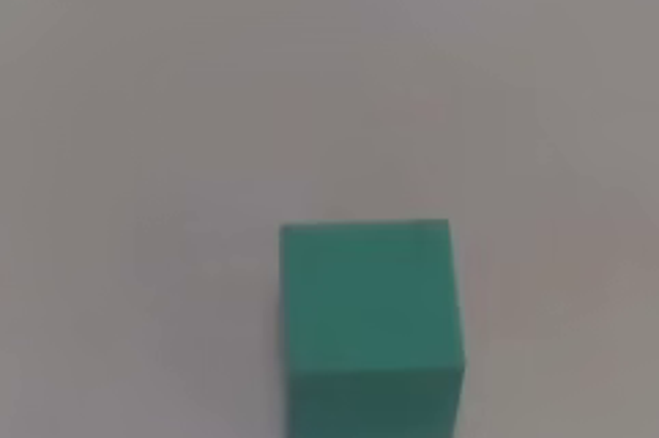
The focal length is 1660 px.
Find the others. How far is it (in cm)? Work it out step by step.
Location: (370, 335)
Edges: (282, 340), (462, 334)
Apparent size = √((462 - 282)² + (340 - 334)²) = 180 px
True size ≈ 3.6 cm
Depth = focal length × true size / apparent size = 1660 × 3.6 / 180 = 33.2 cm
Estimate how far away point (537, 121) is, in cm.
41.3
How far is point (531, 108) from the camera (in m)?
0.415
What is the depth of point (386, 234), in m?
0.345
